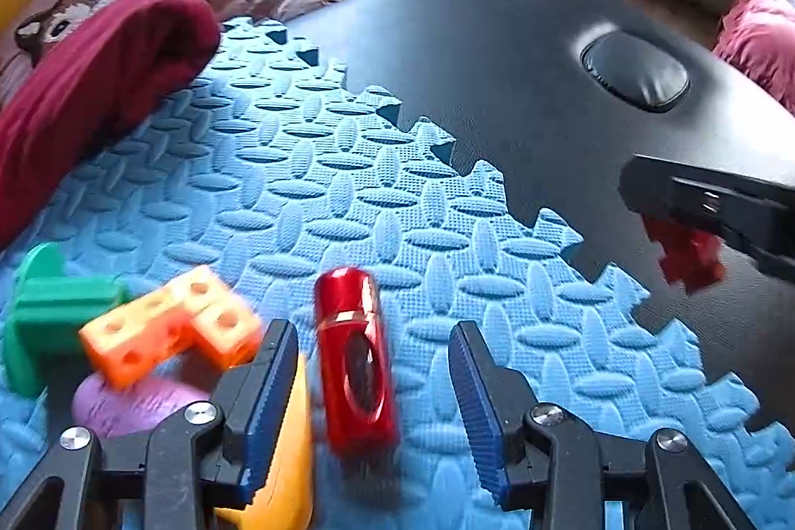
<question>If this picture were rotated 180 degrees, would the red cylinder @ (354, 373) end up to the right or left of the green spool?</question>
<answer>left</answer>
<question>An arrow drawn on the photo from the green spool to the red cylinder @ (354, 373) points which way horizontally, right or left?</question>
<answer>right</answer>
